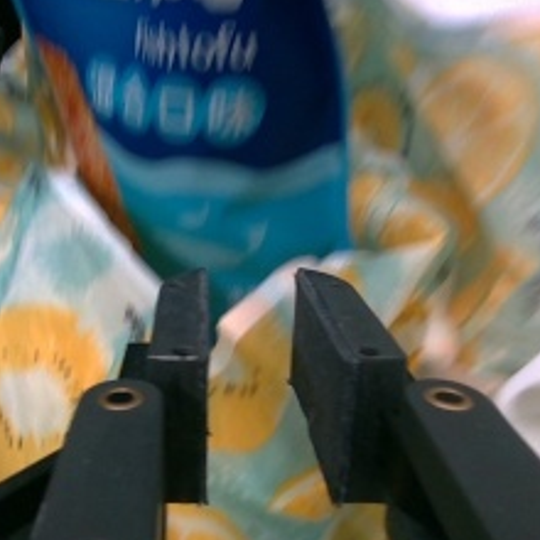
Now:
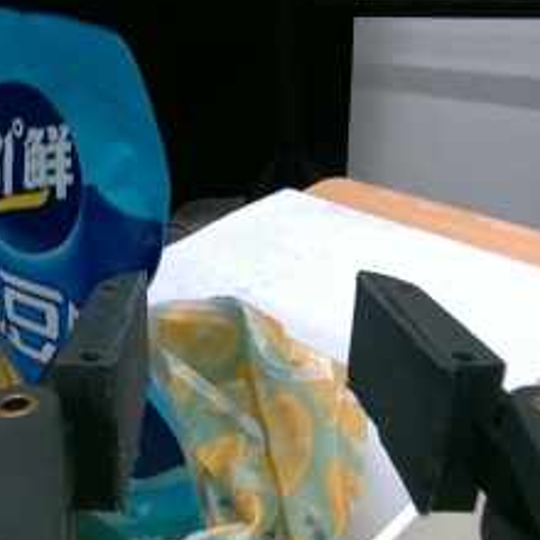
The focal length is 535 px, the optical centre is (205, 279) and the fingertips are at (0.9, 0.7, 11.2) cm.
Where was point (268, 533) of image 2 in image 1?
[439, 272]
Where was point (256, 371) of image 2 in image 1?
[409, 56]
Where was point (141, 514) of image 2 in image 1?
[250, 243]
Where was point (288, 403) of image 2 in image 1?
[475, 79]
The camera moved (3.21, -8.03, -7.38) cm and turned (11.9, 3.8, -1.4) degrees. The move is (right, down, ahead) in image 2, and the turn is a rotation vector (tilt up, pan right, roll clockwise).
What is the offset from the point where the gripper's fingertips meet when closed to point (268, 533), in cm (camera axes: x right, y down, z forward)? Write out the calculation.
Same point in image 1: (439, 272)
Lens distortion: small
Corrected for the turn = (439, 272) rotated by (-11.9, -3.8, 1.4) degrees = (401, 388)
Parallax in y = 388 - 533 = -145 px
Pixels from centre = 388 - 279 = 109 px
Depth = (focal length · move down - pixels from centre · move ahead) / parallax = (535 · (-8.03) - 109 · (-7.38)) / (-145) = (-4296.05 - (-804.42)) / (-145) = -3491.63 / (-145) = 24.1 cm
Right of the camera ≈ 2.9 cm
Down from the camera ≈ 11.6 cm
Offset = (right, down, depth) - fingertips = (2.9, 11.6, 24.1) - (0.9, 0.7, 11.2) = (2.0, 10.9, 12.9) cm
If I closed now, would that point be between the fingertips? no
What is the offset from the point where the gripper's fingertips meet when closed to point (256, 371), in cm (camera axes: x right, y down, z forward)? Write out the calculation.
Same point in image 1: (409, 56)
Lens distortion: small
Corrected for the turn = (409, 56) rotated by (-11.9, -3.8, 1.4) degrees = (362, 185)
Parallax in y = 185 - 371 = -186 px
Pixels from centre = 185 - 279 = -94 px
Depth = (focal length · move down - pixels from centre · move ahead) / parallax = (535 · (-8.03) - (-94) · (-7.38)) / (-186) = (-4296.05 - 693.72) / (-186) = -4989.77 / (-186) = 26.8 cm
Right of the camera = (x - centre x) · depth / focal length = (256 - 205) · 26.8 / 535 = 2.6 cm
Down from the camera = (y - centre y) · depth / focal length = (371 - 279) · 26.8 / 535 = 4.6 cm
Offset = (right, down, depth) - fingertips = (2.6, 4.6, 26.8) - (0.9, 0.7, 11.2) = (1.7, 3.9, 15.6) cm
If I closed now, would that point be between the fingertips? no
